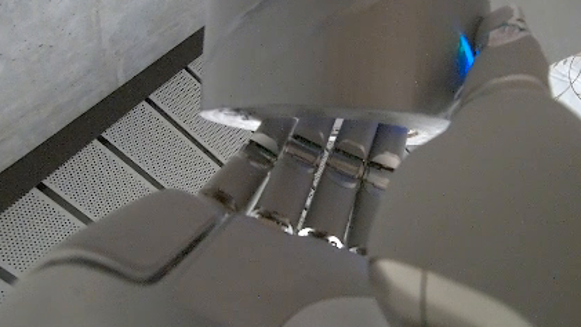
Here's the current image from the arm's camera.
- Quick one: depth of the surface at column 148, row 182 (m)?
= 1.12
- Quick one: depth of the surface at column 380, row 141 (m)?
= 0.12
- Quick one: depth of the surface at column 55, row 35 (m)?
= 0.76
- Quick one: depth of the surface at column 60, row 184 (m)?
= 1.03
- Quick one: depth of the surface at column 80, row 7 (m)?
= 0.76
